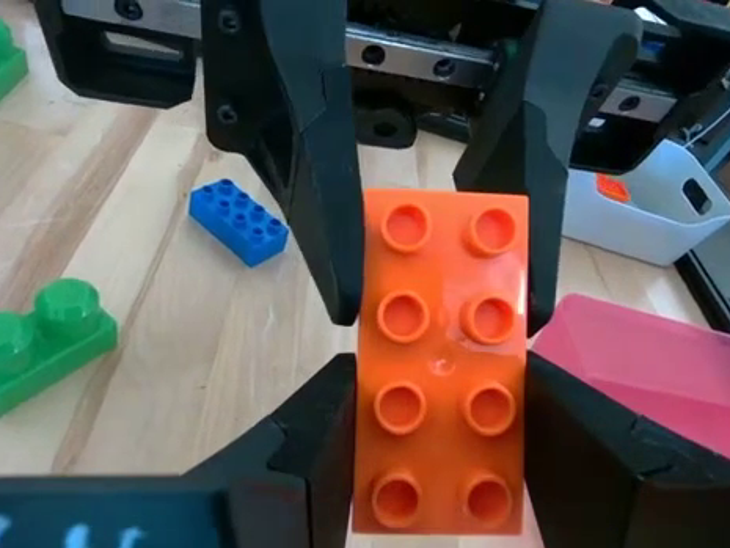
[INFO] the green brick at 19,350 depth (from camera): 8.4 inches
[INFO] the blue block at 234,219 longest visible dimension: 2.5 inches
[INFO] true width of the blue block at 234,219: 1.3 inches
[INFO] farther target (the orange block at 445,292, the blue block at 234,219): the blue block
